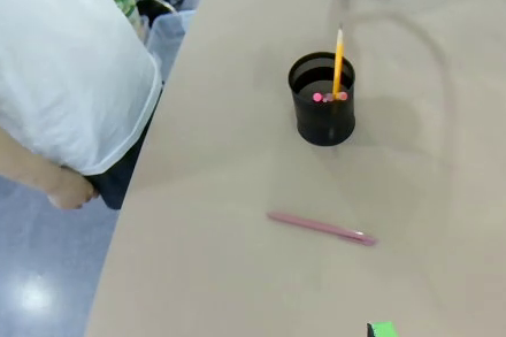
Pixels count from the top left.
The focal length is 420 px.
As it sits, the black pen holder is 10.7 cm tall.
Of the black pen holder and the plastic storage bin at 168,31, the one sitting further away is the plastic storage bin.
